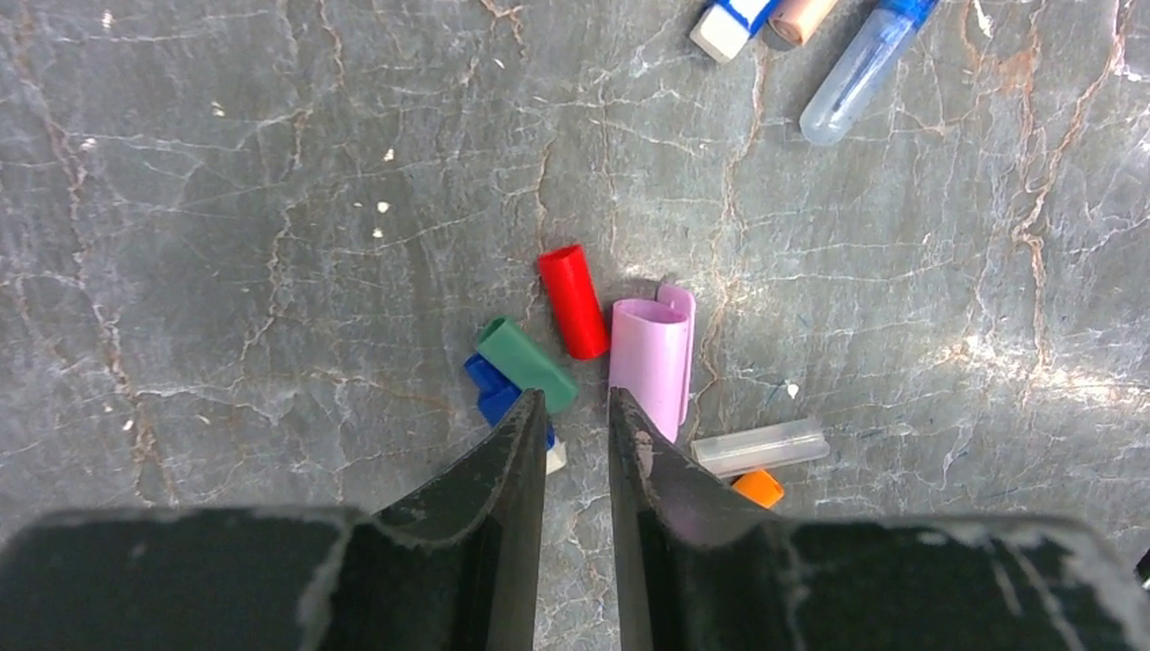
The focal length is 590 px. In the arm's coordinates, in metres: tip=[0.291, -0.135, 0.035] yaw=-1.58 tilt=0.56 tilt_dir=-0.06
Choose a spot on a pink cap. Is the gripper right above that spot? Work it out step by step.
Pink cap: at (652, 324)
Spot straight below the gripper: (574, 365)
Offset right in the image ≈ 0.020 m
Offset up in the image ≈ 0.018 m
Image right, in the arm's axes = (cos(yaw), sin(yaw)) = (cos(-1.58), sin(-1.58)) = (-0.009, -1.000)
Image up, in the arm's axes = (-sin(yaw), cos(yaw)) = (1.000, -0.009)
Move = offset right · image right + offset up · image up = 0.020 · (-0.009, -1.000) + 0.018 · (1.000, -0.009) = (0.018, -0.020) m
Target = tip + move = (0.291, -0.135) + (0.018, -0.020) = (0.309, -0.155) m
Distance to move = √(0.018² + (-0.020)²) = 0.027 m
Lined up (within 0.02 m)? 0.027 ≥ 0.02, so no
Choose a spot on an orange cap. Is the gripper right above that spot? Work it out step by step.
Orange cap: at (764, 484)
Spot straight below the gripper: (574, 365)
Offset right in the image ≈ 0.060 m
Offset up in the image ≈ -0.042 m
Image right, in the arm's axes = (cos(yaw), sin(yaw)) = (cos(-1.58), sin(-1.58)) = (-0.009, -1.000)
Image up, in the arm's axes = (-sin(yaw), cos(yaw)) = (1.000, -0.009)
Move = offset right · image right + offset up · image up = 0.060 · (-0.009, -1.000) + (-0.042) · (1.000, -0.009) = (-0.043, -0.060) m
Target = tip + move = (0.291, -0.135) + (-0.043, -0.060) = (0.248, -0.195) m
Distance to move = √((-0.043)² + (-0.060)²) = 0.074 m
Lined up (within 0.02 m)? 0.074 ≥ 0.02, so no
